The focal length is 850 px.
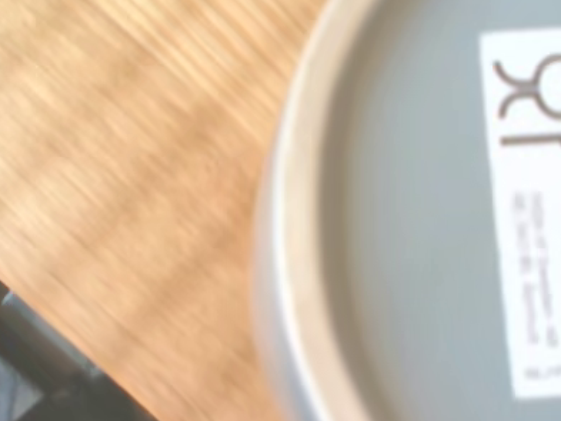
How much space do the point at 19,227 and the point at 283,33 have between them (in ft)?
0.208

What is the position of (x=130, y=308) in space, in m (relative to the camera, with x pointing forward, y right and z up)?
(0.163, -0.028, -0.019)

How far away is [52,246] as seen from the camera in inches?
6.50

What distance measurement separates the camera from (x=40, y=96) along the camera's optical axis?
17.0 cm

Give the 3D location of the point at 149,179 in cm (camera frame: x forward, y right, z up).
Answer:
(16.7, -2.5, 0.6)

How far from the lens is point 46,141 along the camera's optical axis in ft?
0.552

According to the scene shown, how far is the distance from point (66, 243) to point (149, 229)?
0.016 meters

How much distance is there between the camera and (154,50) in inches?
6.73

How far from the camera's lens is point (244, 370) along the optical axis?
0.160 metres

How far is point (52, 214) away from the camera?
166 millimetres

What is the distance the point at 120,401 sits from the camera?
23.1 centimetres

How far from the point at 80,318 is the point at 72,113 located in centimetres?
4.0

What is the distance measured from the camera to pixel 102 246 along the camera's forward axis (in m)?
0.165

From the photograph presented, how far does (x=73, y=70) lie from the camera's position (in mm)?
171

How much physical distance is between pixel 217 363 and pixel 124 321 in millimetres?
19

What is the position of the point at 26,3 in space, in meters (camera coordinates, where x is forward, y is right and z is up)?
(0.173, -0.050, 0.041)
